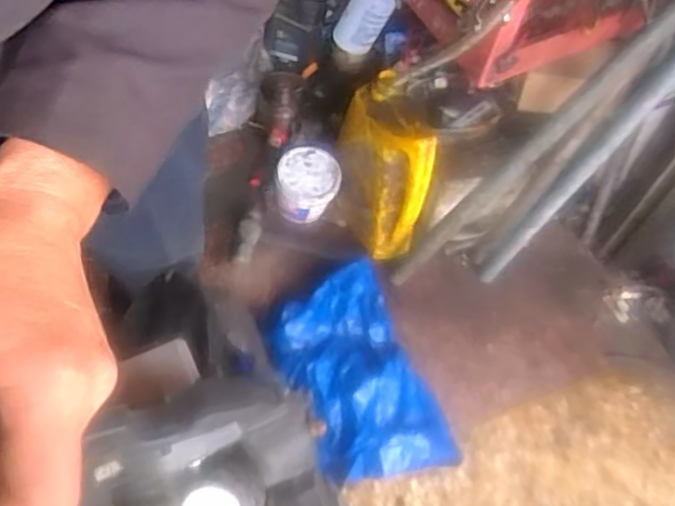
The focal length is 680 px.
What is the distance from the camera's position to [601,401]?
50.33 inches

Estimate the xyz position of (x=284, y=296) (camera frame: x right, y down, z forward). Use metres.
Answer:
(-0.104, 0.076, 1.262)

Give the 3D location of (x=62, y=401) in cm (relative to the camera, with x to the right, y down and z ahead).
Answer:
(-9.0, 4.8, 21.5)

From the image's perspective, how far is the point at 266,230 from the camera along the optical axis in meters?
1.345

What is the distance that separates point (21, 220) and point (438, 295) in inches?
45.88

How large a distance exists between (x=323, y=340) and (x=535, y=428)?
373mm

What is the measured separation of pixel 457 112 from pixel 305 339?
496 millimetres

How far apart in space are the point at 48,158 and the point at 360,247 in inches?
43.13

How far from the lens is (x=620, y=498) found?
1197mm

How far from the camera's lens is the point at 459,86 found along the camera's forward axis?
126.6cm

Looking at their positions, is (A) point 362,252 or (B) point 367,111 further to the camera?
(A) point 362,252

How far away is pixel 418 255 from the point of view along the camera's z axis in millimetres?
1312

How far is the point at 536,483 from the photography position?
1.178 m

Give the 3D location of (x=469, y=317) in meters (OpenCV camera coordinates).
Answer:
(0.228, 0.112, 1.321)

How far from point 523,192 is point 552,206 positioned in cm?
8.2

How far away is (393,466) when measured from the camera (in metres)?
1.096

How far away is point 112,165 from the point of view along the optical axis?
0.853 ft

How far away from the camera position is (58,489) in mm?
210

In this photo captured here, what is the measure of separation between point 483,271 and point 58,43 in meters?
1.157
